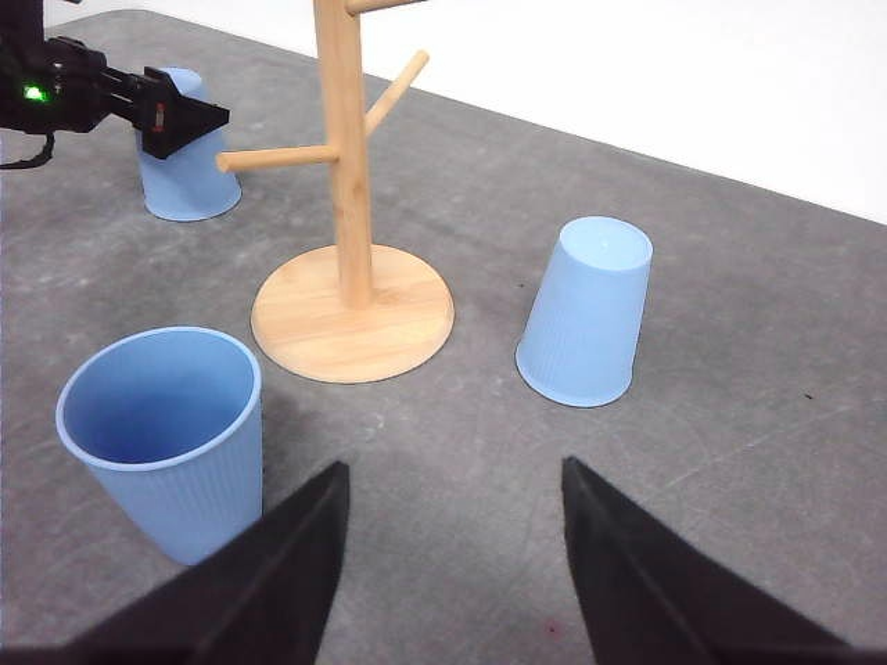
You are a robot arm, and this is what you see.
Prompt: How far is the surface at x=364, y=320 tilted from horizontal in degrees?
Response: 6

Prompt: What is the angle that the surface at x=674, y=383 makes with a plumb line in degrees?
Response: 90

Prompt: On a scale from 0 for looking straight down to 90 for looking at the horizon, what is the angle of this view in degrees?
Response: 47

